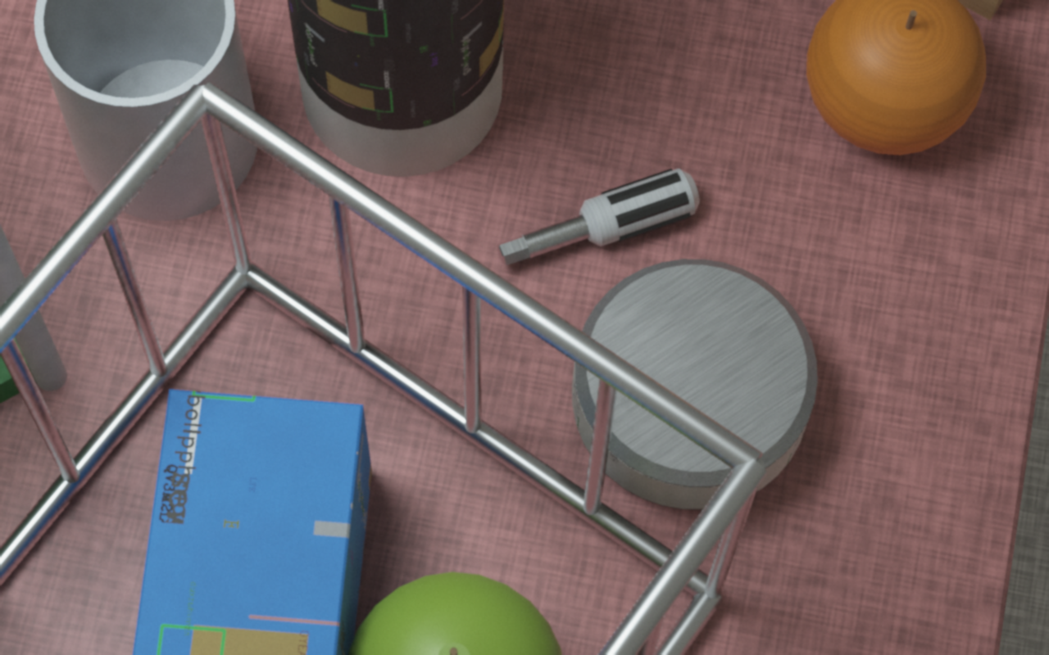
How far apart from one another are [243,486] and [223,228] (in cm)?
14.3

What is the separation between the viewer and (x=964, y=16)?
2.948 feet

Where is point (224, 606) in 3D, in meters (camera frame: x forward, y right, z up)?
(0.795, -0.096, -0.089)

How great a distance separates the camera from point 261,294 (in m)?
0.90

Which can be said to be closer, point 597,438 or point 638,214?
point 597,438

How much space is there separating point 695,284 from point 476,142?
10.9 cm

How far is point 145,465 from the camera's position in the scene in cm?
88.6

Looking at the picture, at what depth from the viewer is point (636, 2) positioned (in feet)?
3.14

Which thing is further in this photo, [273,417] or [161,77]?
[161,77]

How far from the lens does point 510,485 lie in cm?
88.6

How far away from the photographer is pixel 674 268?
0.88 m

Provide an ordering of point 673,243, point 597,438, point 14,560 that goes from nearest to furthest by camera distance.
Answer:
point 597,438 → point 14,560 → point 673,243

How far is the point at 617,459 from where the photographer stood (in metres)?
0.86

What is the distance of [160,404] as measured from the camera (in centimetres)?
89.5

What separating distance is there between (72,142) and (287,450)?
16.5 cm

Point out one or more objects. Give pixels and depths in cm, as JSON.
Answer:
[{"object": "screwdriver", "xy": [614, 216], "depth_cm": 90.5}]

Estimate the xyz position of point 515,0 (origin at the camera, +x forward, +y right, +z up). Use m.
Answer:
(0.957, -0.003, 0.126)

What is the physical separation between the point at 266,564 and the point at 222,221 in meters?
0.17
